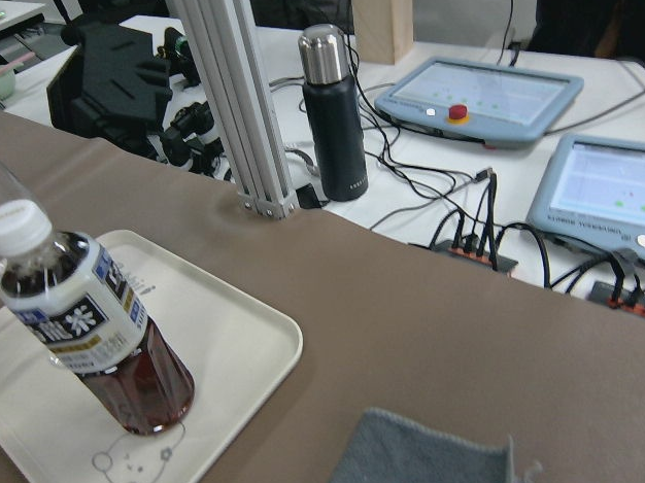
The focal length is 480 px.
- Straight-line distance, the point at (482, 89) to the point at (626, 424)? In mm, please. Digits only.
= 645
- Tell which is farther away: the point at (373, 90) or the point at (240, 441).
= point at (373, 90)
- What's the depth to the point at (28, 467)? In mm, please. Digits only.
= 376
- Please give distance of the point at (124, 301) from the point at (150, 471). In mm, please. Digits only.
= 146
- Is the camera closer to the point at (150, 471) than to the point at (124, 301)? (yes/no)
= No.
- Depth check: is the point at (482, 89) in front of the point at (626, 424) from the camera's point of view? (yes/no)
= No.
